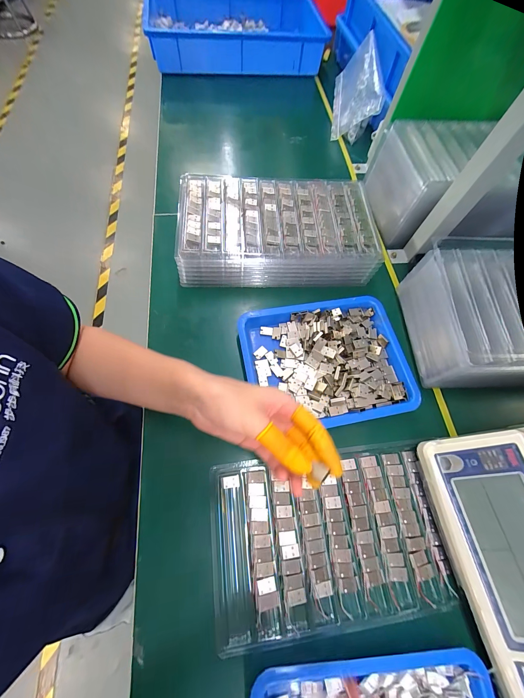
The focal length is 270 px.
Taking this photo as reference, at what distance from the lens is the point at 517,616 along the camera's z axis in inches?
9.74

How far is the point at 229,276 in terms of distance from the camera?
39.9cm

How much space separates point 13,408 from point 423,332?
0.457 m

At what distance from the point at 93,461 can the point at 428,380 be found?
422 mm

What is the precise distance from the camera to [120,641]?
2.652 ft

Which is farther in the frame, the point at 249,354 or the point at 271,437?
the point at 249,354

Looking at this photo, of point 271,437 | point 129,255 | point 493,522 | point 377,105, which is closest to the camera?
point 271,437

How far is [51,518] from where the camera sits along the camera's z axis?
0.216 m

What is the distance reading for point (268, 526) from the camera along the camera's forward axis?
0.293 meters

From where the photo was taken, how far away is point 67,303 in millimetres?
293

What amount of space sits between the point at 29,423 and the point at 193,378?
0.417 ft

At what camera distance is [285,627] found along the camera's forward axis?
0.262 metres

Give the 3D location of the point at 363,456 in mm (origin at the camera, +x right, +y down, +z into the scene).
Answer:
(125, 132, 330)

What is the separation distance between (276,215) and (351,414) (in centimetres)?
30.4

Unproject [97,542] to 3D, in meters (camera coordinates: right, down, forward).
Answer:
(-0.176, 0.208, 0.288)

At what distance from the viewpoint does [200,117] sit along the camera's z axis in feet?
2.073

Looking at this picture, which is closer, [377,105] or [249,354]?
[249,354]

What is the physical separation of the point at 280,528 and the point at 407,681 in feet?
0.538

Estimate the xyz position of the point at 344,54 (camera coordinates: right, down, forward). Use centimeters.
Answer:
(21.7, -77.3, 70.3)

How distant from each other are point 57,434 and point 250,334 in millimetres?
240

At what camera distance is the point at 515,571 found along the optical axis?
10.10 inches

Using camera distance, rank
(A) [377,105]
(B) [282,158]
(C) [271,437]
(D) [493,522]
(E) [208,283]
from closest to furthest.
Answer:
(C) [271,437] → (D) [493,522] → (E) [208,283] → (A) [377,105] → (B) [282,158]
